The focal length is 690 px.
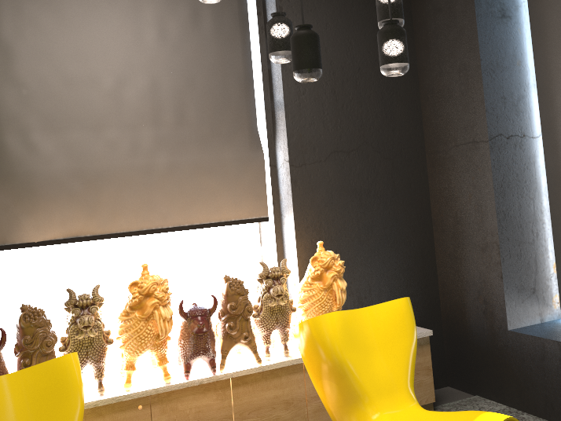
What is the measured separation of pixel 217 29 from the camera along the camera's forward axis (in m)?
4.61

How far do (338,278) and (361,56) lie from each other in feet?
5.35

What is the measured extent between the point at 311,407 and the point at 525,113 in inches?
91.6

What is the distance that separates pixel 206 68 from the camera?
4584 millimetres

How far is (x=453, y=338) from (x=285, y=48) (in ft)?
9.02

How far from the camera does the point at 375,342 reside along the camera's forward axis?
362 centimetres

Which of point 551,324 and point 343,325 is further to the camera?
point 551,324

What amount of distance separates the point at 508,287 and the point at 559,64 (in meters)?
1.47

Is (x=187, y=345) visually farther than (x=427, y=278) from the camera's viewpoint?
No

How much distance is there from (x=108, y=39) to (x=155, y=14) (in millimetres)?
360

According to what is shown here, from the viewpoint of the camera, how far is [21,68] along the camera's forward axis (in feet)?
13.4

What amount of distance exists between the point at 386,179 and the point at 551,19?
153cm

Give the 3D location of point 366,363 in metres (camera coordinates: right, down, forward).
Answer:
(0.43, 0.75, 3.54)

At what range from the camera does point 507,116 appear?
449cm

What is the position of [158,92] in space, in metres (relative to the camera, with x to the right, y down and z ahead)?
(-0.79, -0.76, 4.45)

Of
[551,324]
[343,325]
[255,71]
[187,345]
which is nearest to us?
[343,325]

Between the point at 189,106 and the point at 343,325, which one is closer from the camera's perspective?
the point at 343,325

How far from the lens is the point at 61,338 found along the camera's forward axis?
3688 millimetres

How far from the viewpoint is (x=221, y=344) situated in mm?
4008

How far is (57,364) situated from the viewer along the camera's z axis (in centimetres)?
306

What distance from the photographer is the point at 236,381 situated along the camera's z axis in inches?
158

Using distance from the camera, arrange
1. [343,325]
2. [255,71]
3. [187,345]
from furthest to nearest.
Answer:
[255,71], [187,345], [343,325]

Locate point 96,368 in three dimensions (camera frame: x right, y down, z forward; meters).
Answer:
(-0.95, 0.82, 3.74)
